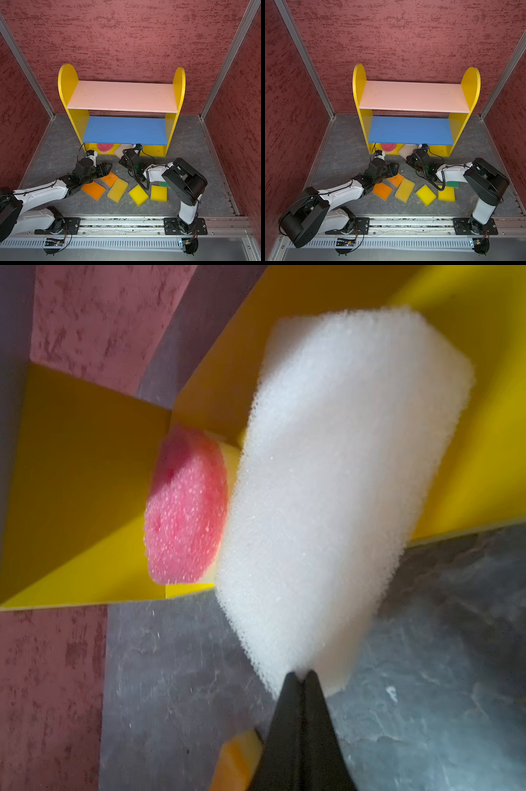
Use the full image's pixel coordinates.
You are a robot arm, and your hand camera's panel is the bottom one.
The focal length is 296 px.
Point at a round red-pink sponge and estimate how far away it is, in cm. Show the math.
Location: (186, 511)
Endpoints: (169, 585), (204, 432)
Size in the image = √((204 − 169)² + (585 − 432)²) = 157 px
Real size ≈ 9.6 cm
Distance = focal length × real size ÷ size in the image = 296 × 9.6 ÷ 157 = 18.1 cm
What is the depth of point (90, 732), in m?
0.51
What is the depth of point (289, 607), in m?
0.11
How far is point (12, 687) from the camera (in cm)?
46.0
